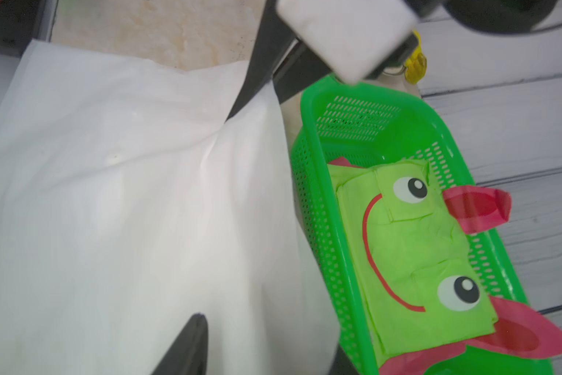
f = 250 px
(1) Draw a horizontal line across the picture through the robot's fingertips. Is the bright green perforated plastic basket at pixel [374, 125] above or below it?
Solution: above
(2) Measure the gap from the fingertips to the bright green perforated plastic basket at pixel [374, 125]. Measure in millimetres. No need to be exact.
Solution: 364
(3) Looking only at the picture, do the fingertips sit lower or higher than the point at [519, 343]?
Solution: higher
